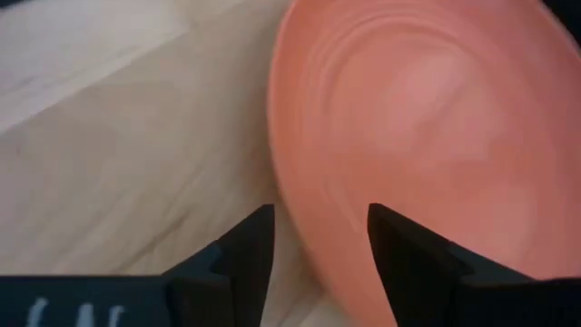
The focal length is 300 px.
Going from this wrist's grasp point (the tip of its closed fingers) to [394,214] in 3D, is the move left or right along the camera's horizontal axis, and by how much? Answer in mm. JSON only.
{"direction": "right", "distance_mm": 22}

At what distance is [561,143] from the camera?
0.649ft

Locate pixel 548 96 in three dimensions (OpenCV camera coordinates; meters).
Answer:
(0.177, -0.047, 0.201)

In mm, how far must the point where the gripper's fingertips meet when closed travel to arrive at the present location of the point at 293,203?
22

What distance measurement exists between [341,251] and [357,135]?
0.058m

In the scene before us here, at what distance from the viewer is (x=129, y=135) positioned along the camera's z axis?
122 millimetres

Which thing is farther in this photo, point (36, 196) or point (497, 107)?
point (497, 107)

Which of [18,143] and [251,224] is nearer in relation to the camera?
[251,224]

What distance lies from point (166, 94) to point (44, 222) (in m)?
0.067

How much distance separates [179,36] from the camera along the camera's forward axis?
140mm

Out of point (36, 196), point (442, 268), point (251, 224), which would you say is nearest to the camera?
point (442, 268)

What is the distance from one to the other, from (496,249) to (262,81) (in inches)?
6.38

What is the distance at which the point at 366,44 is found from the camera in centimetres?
16.7

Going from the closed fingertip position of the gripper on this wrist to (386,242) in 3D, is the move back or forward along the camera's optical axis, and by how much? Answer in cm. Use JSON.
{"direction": "back", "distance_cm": 2.1}

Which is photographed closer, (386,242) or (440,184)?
(386,242)

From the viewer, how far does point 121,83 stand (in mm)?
126

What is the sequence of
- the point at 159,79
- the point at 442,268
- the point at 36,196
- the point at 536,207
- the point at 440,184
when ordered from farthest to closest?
the point at 536,207 → the point at 440,184 → the point at 159,79 → the point at 36,196 → the point at 442,268

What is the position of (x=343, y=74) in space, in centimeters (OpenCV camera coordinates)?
(2.8, -4.9, 15.7)

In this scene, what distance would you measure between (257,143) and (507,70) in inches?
7.25

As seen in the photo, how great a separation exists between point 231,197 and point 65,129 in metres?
0.070

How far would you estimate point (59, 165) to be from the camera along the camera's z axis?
0.363 feet

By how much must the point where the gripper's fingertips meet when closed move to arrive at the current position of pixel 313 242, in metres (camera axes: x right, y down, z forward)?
(-0.001, 0.015, 0.019)

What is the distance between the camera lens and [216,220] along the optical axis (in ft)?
0.411

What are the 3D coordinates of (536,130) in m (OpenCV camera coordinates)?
(0.167, -0.024, 0.198)

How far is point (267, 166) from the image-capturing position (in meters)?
0.139

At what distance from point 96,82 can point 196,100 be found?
0.041m

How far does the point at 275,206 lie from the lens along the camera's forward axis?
0.446 ft
